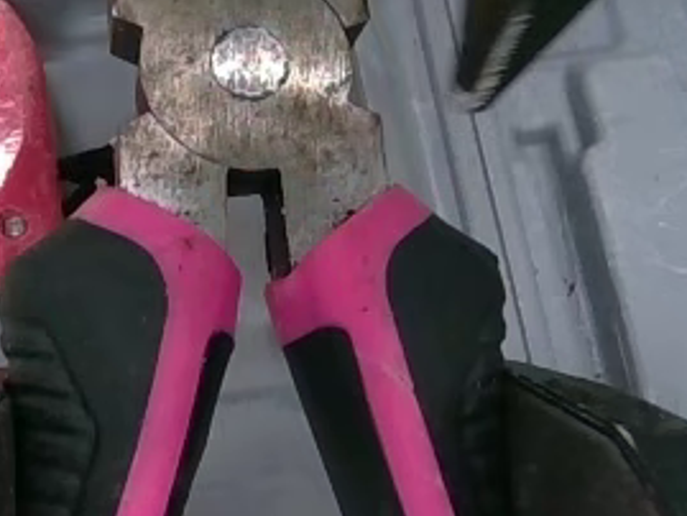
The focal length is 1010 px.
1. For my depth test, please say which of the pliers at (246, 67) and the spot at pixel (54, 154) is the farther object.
The spot at pixel (54, 154).
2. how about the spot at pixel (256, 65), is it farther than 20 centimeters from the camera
No.
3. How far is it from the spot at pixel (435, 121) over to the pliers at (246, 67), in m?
0.063 meters.
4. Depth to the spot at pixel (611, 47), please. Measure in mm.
175 millimeters.
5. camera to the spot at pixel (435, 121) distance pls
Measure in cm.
15.9 centimeters.
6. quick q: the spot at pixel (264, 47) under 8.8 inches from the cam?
Yes.
